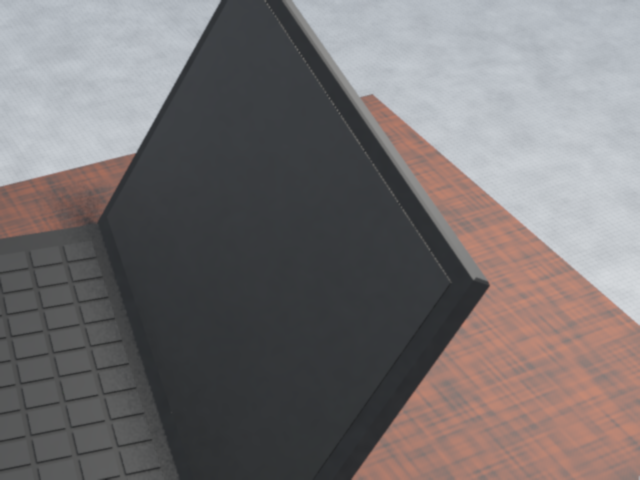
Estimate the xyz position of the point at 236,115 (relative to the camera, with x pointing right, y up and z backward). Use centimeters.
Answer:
(-4.2, 6.3, -64.7)

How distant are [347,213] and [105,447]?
0.171 m

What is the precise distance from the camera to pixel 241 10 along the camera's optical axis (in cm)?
67.6

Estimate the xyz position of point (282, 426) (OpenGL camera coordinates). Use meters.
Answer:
(-0.016, -0.077, -0.533)

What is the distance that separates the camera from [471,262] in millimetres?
469

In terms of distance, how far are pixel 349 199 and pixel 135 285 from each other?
192 mm

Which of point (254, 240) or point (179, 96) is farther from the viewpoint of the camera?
point (179, 96)

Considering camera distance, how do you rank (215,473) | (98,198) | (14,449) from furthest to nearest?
(98,198)
(14,449)
(215,473)

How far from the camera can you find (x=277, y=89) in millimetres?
619

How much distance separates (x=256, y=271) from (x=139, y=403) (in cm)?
10.0

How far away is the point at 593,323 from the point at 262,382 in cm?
23.6

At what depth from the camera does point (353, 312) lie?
51.4cm

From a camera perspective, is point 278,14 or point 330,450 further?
point 278,14

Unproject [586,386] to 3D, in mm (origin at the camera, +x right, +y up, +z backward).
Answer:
(139, -76, -670)

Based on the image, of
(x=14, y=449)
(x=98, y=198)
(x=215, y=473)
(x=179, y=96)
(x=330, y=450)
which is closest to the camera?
(x=330, y=450)

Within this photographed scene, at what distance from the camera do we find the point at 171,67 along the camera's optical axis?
7.271 ft

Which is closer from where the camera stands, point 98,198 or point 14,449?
point 14,449

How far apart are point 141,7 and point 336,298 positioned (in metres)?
1.963

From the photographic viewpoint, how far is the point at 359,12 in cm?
241.2

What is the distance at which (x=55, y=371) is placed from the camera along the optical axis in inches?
25.62

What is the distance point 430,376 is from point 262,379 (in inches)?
5.65

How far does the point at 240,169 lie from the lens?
2.059 feet

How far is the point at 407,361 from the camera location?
47.7cm
